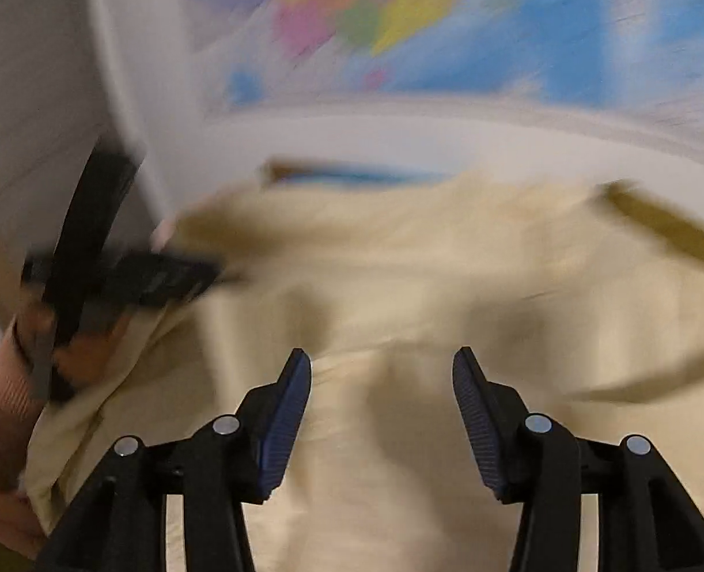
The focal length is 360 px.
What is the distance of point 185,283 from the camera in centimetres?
21.2

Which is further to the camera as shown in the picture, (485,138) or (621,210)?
(485,138)

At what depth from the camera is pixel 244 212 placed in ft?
1.16

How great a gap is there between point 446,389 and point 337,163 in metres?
0.41

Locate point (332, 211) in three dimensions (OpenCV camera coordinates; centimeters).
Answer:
(-2.0, -7.2, 34.4)

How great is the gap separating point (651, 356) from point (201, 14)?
2.760 ft

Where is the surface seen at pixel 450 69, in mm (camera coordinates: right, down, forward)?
(99, -224, 313)

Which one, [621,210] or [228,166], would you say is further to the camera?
[228,166]

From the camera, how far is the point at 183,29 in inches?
22.82

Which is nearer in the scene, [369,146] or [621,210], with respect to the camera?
[621,210]

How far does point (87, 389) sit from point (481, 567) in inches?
12.12

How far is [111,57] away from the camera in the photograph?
0.90 metres

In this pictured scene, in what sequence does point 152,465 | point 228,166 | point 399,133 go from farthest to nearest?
point 228,166 → point 399,133 → point 152,465

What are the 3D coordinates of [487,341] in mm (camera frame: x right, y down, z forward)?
(101, 43, 255)

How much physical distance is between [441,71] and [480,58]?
0.05 metres

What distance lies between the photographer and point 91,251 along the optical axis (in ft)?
0.63

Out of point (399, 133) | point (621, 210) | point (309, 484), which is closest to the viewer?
point (309, 484)

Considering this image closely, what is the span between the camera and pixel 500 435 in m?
0.07

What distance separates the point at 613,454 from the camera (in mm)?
62

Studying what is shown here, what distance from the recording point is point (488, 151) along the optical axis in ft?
1.15

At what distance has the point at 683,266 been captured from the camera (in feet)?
0.60

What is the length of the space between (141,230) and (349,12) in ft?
4.17

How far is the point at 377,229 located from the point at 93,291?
24.8 cm
